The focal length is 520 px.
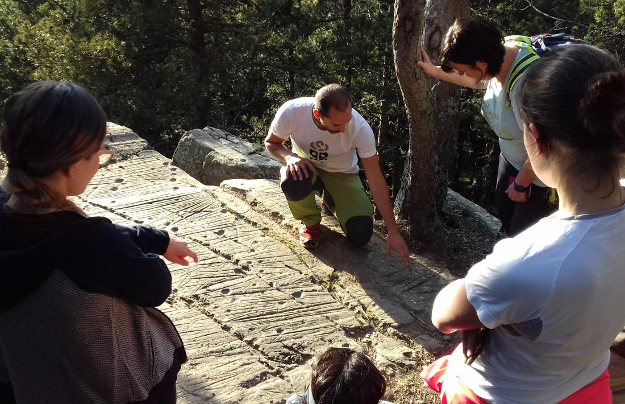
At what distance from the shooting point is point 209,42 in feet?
28.0

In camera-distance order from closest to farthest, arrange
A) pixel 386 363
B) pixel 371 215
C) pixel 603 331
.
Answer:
pixel 603 331 → pixel 386 363 → pixel 371 215

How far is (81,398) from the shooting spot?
1.56 meters

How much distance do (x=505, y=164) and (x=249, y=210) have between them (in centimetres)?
189

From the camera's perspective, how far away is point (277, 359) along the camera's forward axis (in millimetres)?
2680

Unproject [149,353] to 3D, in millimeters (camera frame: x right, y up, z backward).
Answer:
(-529, -488, -1688)

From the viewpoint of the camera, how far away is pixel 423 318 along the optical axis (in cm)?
307

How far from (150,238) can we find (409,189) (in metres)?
2.71

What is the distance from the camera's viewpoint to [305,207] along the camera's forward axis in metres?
3.61

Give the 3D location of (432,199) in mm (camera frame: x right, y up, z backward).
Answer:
(934, 20, -4074)

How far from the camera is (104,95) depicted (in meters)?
7.51

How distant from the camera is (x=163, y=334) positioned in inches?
70.0

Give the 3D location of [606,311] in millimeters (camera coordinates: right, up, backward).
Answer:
(752, -280, -1334)

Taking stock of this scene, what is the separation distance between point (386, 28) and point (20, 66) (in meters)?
5.92

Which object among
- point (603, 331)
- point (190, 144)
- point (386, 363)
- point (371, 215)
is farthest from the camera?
point (190, 144)

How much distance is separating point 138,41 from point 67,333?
288 inches

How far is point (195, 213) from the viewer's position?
395 cm

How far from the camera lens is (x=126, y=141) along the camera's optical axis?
16.8 feet

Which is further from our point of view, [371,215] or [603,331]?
[371,215]

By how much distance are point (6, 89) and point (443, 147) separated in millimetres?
7436

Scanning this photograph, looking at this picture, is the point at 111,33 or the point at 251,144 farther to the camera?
the point at 111,33

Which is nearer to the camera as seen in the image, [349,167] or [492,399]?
[492,399]

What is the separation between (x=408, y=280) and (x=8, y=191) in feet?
8.21
